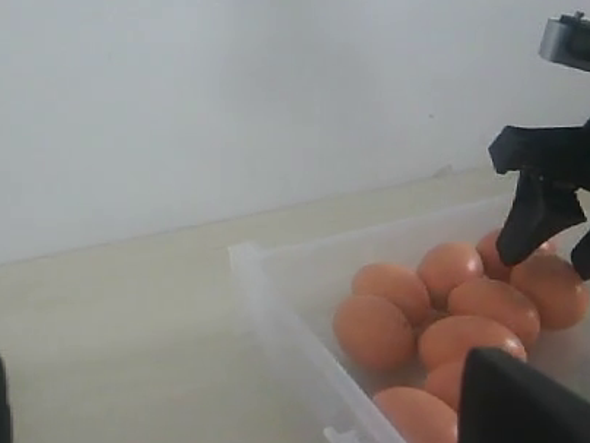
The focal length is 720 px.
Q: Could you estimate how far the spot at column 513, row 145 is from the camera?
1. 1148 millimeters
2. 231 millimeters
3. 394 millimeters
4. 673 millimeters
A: 3. 394 millimeters
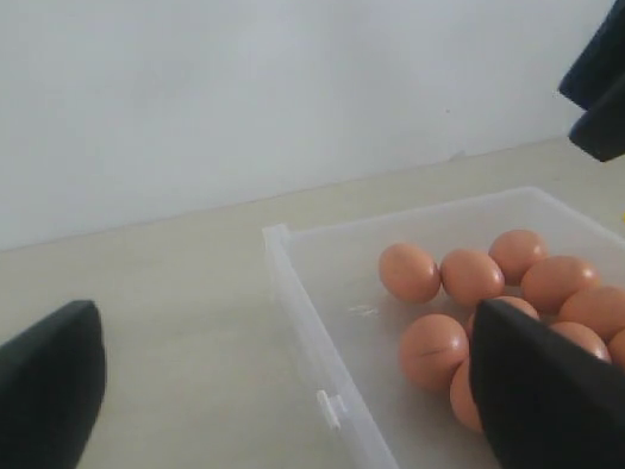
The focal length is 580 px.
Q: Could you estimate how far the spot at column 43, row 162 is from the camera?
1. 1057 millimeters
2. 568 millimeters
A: 2. 568 millimeters
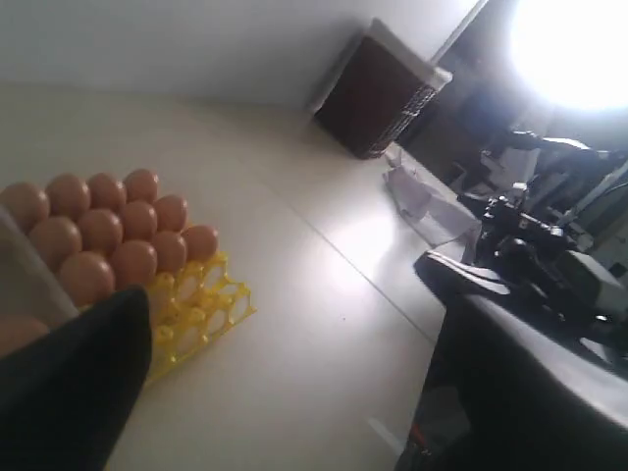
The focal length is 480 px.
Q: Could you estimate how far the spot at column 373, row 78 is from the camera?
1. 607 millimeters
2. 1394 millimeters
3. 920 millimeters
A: 2. 1394 millimeters
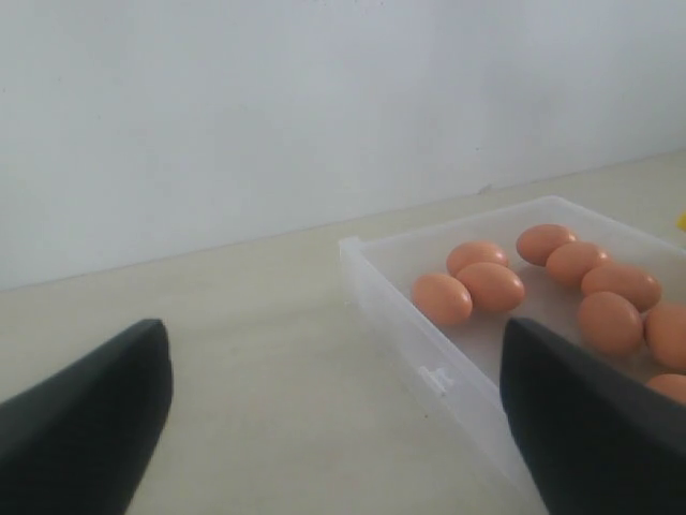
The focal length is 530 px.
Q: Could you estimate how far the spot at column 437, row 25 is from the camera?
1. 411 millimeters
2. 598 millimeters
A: 2. 598 millimeters
